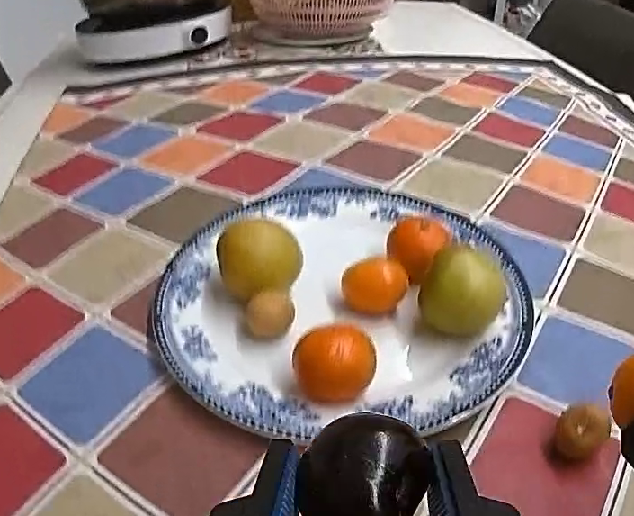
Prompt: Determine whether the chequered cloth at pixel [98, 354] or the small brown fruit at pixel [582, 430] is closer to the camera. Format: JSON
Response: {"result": "small brown fruit"}

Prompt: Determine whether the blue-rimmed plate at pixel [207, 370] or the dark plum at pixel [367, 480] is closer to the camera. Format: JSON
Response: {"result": "dark plum"}

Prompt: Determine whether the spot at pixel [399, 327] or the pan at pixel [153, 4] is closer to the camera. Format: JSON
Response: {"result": "spot at pixel [399, 327]"}

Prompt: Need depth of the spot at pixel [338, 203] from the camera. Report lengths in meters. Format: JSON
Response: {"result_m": 0.395}

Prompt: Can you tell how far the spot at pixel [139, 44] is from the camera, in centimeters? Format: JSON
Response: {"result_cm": 71.1}

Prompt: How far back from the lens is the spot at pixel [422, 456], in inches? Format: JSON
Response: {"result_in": 4.3}

